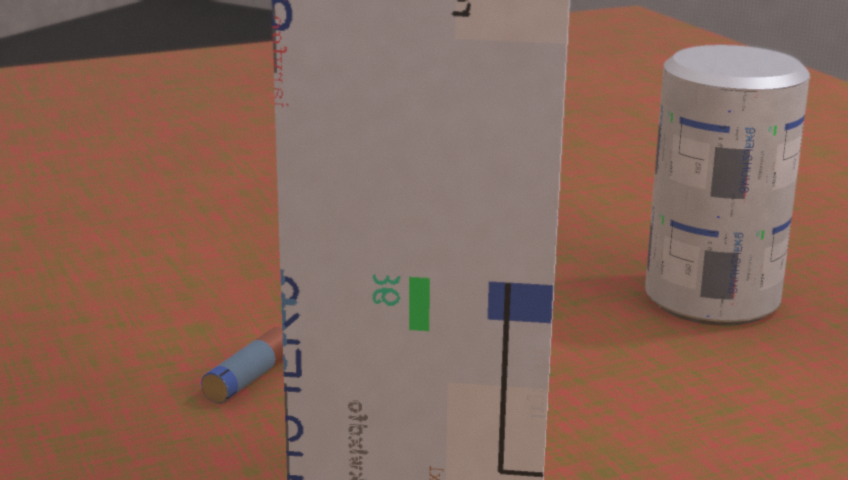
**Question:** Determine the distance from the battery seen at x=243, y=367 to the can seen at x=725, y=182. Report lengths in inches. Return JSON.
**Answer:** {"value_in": 9.1}

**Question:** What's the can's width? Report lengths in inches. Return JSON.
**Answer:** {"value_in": 2.5}

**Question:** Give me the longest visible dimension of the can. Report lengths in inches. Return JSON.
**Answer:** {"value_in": 5.2}

